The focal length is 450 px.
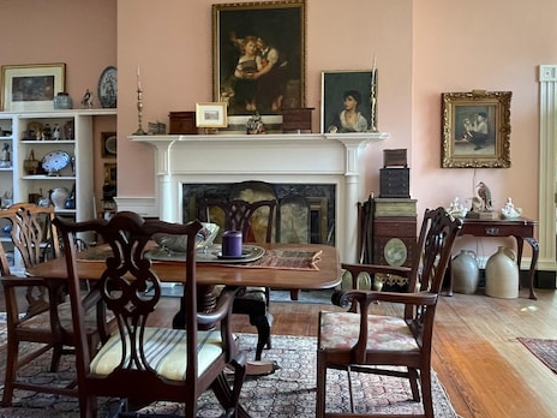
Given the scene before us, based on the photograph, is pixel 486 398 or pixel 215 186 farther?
pixel 215 186

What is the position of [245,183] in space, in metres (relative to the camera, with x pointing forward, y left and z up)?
(4.12, 0.31, 0.24)

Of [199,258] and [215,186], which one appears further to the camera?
[215,186]

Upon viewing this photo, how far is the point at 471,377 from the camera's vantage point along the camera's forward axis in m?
2.57

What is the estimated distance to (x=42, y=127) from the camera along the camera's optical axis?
4.68m

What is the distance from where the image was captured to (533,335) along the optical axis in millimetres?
3194

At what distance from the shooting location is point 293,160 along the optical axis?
4.05 metres

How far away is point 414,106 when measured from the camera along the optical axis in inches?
171

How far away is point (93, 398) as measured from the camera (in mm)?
1696

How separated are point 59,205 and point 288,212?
246cm

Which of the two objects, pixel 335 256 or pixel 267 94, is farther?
pixel 267 94

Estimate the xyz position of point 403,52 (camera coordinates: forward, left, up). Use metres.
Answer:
(3.96, -1.12, 1.41)

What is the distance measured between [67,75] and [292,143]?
2670 millimetres

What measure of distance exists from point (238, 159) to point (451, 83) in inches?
86.2

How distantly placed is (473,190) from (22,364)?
394 cm

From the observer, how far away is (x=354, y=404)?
7.43ft

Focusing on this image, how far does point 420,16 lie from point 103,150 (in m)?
3.54

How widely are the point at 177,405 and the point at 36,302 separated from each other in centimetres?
93

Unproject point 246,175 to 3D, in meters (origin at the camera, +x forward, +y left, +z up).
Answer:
(4.12, 0.30, 0.31)

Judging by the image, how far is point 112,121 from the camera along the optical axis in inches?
185

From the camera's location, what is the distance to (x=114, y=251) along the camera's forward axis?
1.47m
